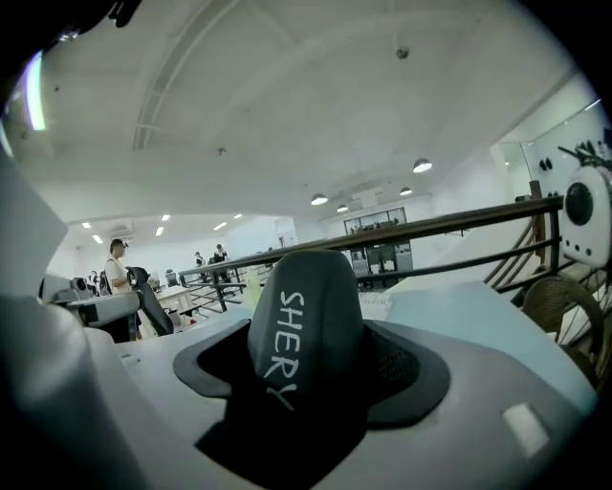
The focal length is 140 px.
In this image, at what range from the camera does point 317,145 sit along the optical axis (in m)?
3.429

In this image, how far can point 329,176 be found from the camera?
5.136 m

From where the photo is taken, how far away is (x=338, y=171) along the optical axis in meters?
4.889

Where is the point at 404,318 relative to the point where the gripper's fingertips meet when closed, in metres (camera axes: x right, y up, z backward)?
(0.313, -0.165, -0.262)

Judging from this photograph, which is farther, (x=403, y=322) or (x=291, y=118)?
(x=291, y=118)

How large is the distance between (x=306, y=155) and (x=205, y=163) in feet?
8.775

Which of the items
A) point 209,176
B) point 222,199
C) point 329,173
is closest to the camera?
point 209,176

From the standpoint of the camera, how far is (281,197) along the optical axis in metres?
4.808

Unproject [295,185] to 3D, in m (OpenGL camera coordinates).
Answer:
(-0.402, 2.354, -5.200)

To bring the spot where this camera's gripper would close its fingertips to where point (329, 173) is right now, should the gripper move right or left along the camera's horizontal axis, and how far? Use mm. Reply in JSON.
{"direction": "right", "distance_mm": 879}

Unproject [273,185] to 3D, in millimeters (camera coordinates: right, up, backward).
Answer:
(-1046, 1997, -4363)

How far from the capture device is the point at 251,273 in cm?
63.5

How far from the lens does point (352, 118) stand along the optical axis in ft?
8.346

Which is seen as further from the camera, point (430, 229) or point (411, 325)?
point (430, 229)

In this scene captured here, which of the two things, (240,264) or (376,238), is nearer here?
(376,238)

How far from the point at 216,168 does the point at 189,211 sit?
1.162 meters

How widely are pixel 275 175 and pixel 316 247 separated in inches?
171.70

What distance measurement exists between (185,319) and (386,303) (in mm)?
1543

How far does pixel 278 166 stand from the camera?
400.3cm

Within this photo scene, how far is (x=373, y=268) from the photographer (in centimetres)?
782.4

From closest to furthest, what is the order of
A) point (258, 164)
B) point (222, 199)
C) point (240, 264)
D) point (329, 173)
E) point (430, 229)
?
point (430, 229) < point (240, 264) < point (222, 199) < point (258, 164) < point (329, 173)

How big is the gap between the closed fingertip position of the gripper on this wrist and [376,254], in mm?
8629

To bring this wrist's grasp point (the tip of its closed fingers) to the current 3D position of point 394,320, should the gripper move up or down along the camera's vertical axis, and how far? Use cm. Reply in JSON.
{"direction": "down", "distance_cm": 17.2}

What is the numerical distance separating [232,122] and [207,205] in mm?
1861

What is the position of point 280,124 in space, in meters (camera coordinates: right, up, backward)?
(-0.533, 2.619, -2.521)

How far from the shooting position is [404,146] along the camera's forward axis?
3473 millimetres

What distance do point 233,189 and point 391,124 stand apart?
436.5 centimetres
